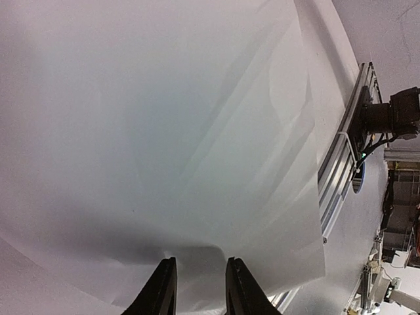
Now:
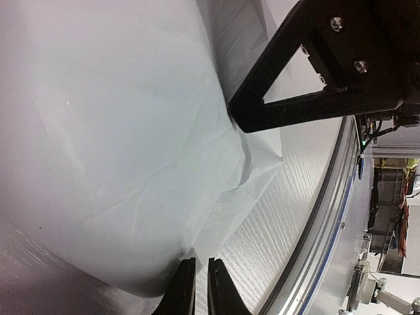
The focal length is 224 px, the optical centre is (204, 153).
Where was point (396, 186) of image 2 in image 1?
[413, 186]
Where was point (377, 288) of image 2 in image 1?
[390, 287]
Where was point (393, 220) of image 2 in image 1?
[411, 220]
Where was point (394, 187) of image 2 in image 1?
[410, 187]
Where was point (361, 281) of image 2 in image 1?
[374, 281]
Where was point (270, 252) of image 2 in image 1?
hidden
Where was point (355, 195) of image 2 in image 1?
[349, 208]
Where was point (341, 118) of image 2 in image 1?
[330, 142]
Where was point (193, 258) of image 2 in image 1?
on the gripper
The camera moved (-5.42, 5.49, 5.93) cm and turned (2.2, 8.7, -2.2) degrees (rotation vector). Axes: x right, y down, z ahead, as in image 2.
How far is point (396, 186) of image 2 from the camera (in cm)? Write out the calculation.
In image 1: (413, 186)
Lens distortion: too large to triangulate
Estimated depth ≈ 67.4 cm
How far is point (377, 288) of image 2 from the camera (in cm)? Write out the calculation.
In image 1: (390, 287)
Lens distortion: too large to triangulate
Estimated depth ≈ 59.2 cm
